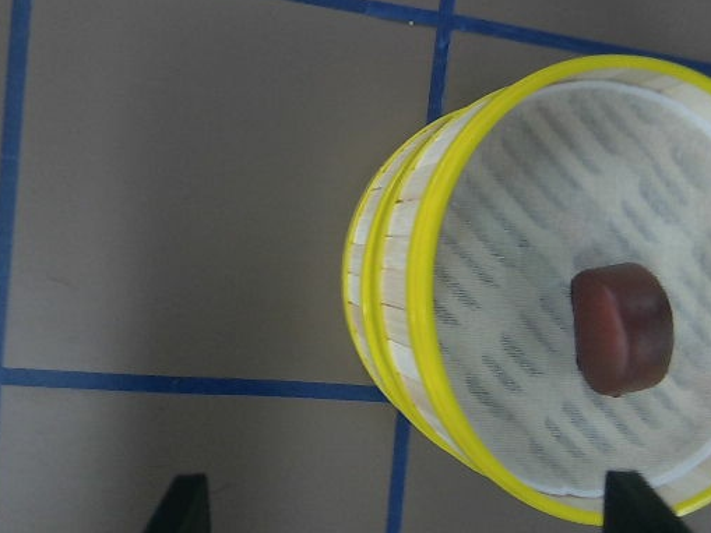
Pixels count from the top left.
* **the surface at 671,23 distance from lens:** 43.9 cm.
* **the surface at 625,519 range from camera:** 13.5 cm.
* **camera depth of the surface at 414,334:** 27.8 cm.
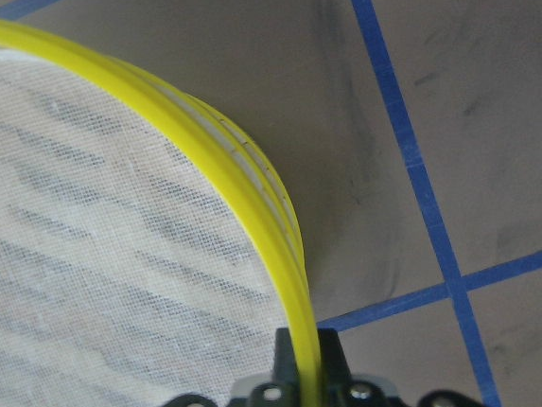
* **the surface at 112,35 distance from lens:** 24.3 cm.
* **the surface at 340,36 range from camera:** 23.4 cm.
* **camera depth of the surface at 382,241:** 25.5 cm.
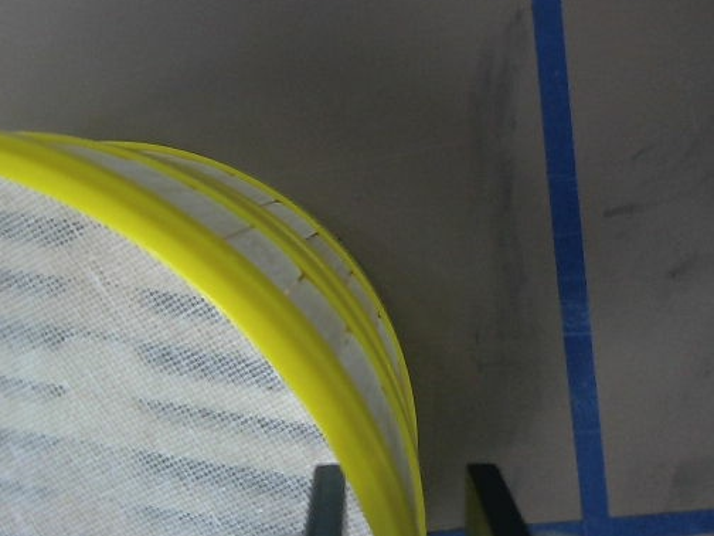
* **the surface at 252,474 distance from lens:** 16.4 cm.
* **the surface at 237,394 range from camera:** 16.2 cm.
* **camera depth of the surface at 149,219:** 12.2 cm.
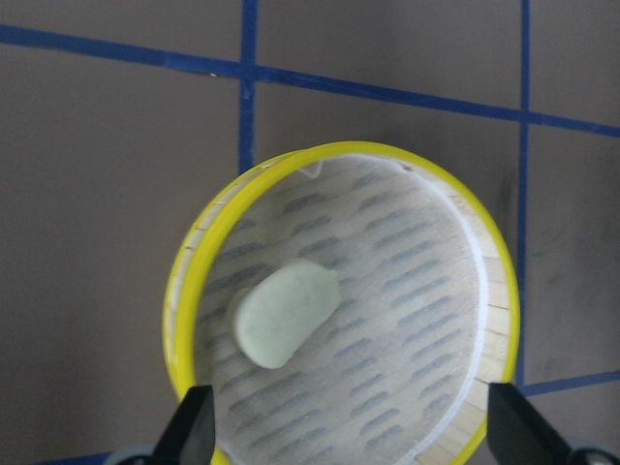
* **the surface at 259,44 distance from lens:** 29.1 cm.
* **the surface at 140,441 range from camera:** 26.7 cm.
* **camera depth of the surface at 379,355:** 30.5 cm.
